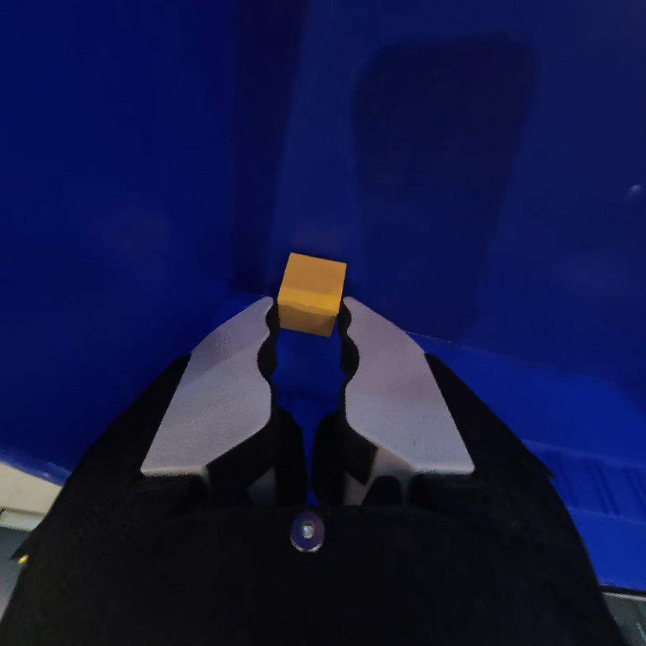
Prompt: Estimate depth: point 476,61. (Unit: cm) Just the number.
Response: 8.2

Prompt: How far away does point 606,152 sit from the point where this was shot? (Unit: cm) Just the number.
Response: 9.6

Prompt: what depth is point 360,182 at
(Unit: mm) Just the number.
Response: 109

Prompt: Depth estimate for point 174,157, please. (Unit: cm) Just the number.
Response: 6.9

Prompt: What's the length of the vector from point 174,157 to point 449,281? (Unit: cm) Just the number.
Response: 11.9

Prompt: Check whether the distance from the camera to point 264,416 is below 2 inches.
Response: no

